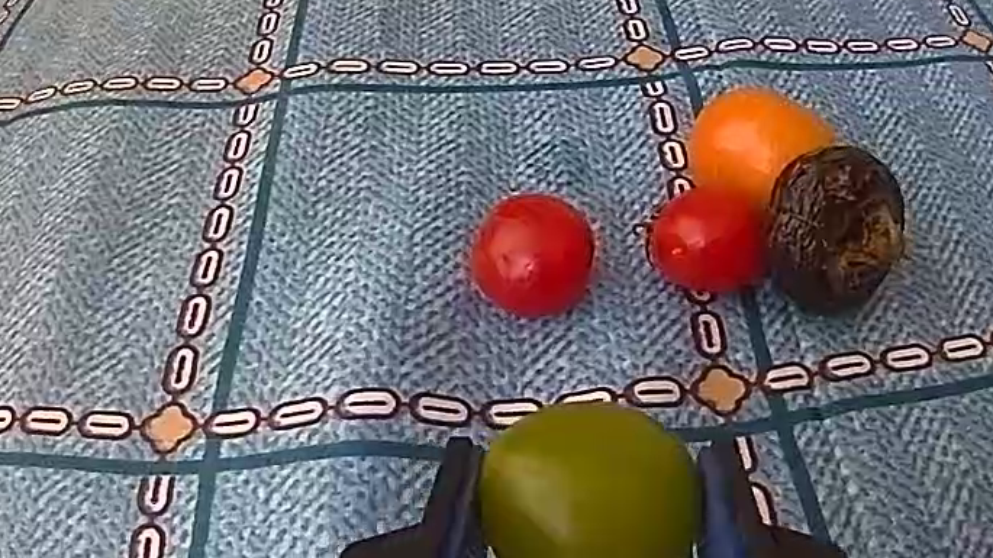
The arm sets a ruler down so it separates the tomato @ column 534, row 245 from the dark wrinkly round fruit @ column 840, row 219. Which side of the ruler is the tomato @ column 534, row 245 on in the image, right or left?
left
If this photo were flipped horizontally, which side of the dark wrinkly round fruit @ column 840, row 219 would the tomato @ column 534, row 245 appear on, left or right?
right
